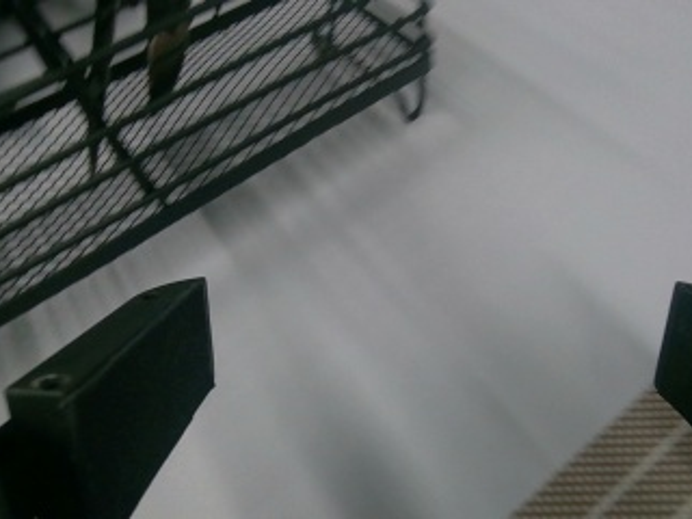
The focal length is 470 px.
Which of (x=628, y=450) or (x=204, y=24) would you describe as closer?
(x=628, y=450)

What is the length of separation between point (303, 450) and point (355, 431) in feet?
0.051

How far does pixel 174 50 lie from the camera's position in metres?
0.171

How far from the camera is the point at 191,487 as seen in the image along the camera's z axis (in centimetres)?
13.6

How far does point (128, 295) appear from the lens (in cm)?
17.2

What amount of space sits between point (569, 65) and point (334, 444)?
0.588 feet

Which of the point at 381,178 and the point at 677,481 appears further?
the point at 381,178

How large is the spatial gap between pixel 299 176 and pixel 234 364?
3.03 inches

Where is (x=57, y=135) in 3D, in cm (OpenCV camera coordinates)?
(-13.0, -5.6, 22.3)

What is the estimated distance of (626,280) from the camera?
0.470 feet

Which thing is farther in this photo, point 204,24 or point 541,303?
point 204,24

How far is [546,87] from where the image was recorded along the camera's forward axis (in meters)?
0.190

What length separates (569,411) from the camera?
127 millimetres

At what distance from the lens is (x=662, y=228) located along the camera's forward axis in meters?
0.150

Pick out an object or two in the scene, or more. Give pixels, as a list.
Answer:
- basket [143, 141]

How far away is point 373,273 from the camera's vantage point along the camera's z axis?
0.161 m

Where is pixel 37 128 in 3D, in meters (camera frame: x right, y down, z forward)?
(-0.141, -0.060, 0.227)

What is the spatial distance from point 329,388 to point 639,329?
0.313 feet
